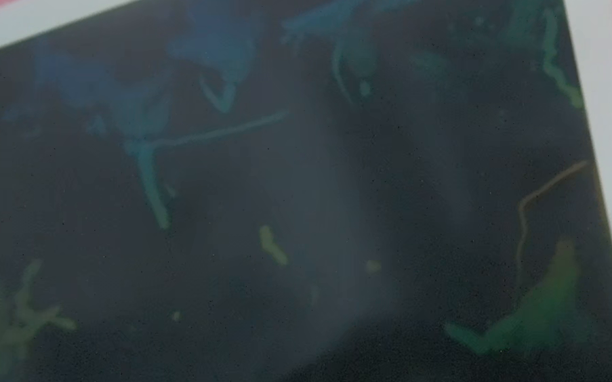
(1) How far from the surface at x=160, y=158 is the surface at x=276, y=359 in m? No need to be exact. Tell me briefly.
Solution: Approximately 0.05 m.
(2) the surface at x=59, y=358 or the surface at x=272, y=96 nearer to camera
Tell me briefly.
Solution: Should be the surface at x=272, y=96.
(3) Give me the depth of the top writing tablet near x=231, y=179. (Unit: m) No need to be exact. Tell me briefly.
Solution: Approximately 0.10 m.
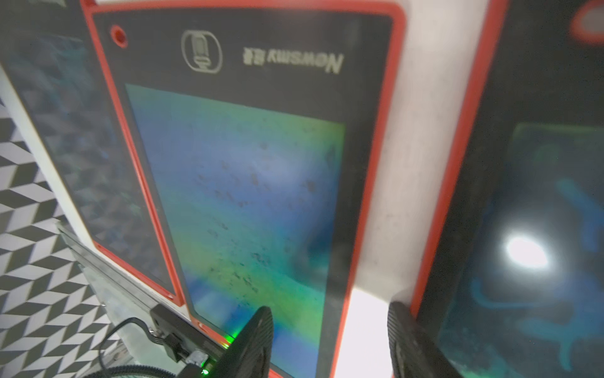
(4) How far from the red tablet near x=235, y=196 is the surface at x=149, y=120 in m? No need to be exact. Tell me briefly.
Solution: Approximately 0.06 m.
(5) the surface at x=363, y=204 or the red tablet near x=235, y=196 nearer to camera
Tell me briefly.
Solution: Should be the surface at x=363, y=204.
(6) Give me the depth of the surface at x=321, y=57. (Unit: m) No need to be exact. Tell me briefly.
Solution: Approximately 0.06 m.
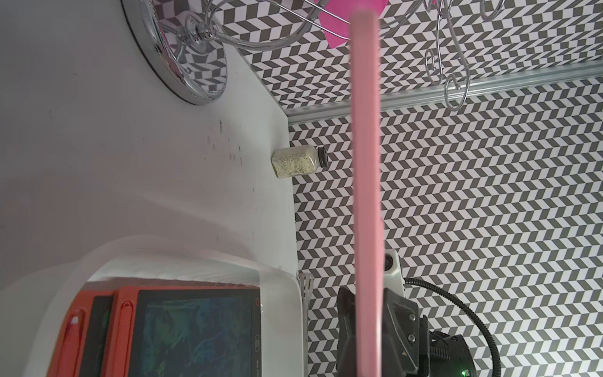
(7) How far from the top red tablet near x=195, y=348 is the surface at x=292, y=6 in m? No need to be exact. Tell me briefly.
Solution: Approximately 0.48 m.
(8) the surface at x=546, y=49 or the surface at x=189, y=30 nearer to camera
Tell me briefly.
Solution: Should be the surface at x=189, y=30.
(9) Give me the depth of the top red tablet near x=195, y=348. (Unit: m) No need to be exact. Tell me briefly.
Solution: Approximately 0.26 m.
